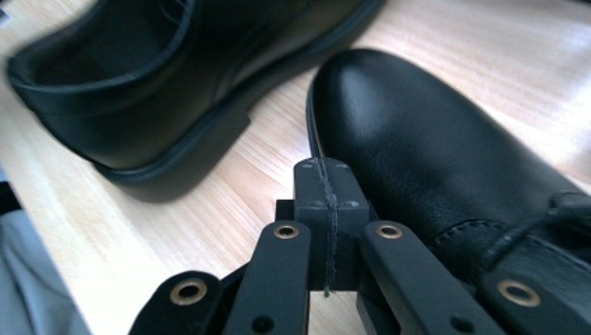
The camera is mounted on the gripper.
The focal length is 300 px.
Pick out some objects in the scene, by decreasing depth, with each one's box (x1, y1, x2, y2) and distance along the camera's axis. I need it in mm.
- gray fabric: [0, 211, 89, 335]; 190 mm
- black leather shoe: [7, 0, 383, 198]; 141 mm

